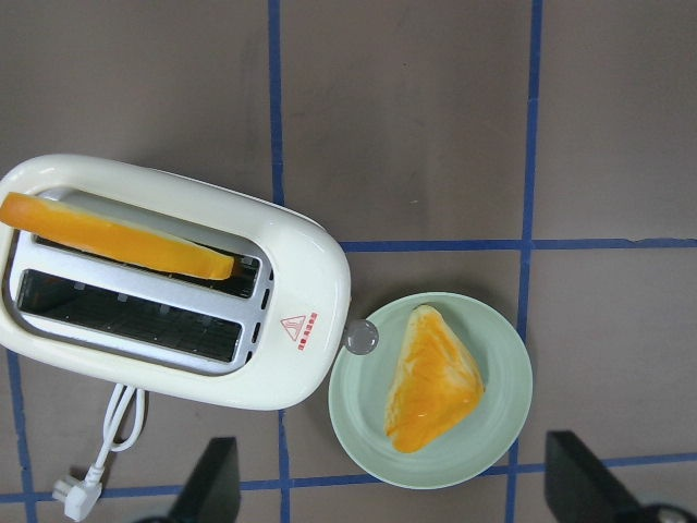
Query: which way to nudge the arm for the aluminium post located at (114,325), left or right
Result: I can't find the aluminium post in this picture.
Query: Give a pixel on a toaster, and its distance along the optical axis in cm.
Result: (174,282), 30.7 centimetres
